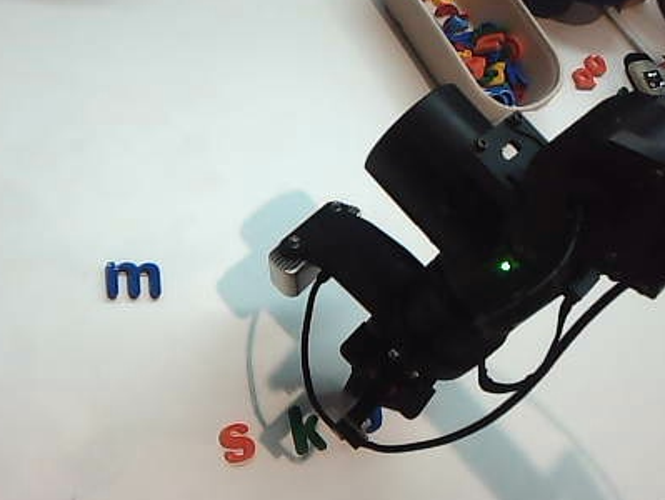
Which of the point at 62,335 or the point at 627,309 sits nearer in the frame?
the point at 62,335

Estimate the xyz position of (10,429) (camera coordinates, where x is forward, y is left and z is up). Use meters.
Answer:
(0.426, 0.181, -0.101)

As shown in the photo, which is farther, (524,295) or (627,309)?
(627,309)

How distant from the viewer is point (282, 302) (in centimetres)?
52.7

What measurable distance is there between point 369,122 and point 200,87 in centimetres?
14.1

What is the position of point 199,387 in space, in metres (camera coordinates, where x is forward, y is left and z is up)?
(0.479, 0.085, -0.087)

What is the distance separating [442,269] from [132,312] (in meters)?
0.209

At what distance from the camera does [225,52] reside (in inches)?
23.32

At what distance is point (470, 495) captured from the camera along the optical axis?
1.729ft

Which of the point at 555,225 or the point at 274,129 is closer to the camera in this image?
the point at 555,225

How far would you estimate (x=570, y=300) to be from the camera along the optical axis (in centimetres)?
35.1

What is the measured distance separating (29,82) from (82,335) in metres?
0.180

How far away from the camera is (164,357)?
47.7 centimetres

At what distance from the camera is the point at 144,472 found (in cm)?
44.5

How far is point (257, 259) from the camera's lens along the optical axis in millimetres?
532

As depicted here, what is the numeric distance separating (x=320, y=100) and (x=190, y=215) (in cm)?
15.8

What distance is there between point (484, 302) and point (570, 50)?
499 millimetres

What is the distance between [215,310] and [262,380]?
56 millimetres

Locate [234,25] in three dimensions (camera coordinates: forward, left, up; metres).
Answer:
(0.606, 0.078, 0.177)

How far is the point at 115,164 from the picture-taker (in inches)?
20.36

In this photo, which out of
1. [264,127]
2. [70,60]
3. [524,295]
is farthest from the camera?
[264,127]

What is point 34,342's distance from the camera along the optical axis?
0.449 meters

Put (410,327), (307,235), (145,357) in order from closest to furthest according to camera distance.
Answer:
(410,327) < (307,235) < (145,357)
